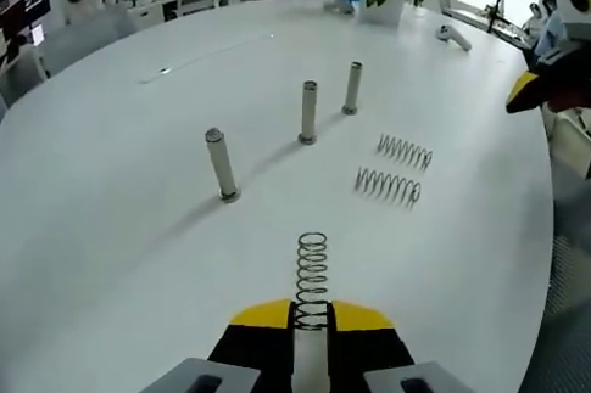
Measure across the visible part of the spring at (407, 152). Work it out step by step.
Actual span ≈ 5.3 cm
Edges: (379, 142), (430, 161)
Span in pixels = √((430 − 379)² + (161 − 142)²) = 54 px
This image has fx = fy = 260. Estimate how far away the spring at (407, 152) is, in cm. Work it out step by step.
Distance from the camera = focal length × actual span / span in pixels = 260 × 5.3 / 54 = 25.5 cm
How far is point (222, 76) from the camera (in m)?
0.337
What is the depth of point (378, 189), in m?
0.204
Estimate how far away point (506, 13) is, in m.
1.743
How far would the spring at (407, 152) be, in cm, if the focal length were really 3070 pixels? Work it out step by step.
Distance from the camera = focal length × actual span / span in pixels = 3070 × 5.3 / 54 = 301.3 cm
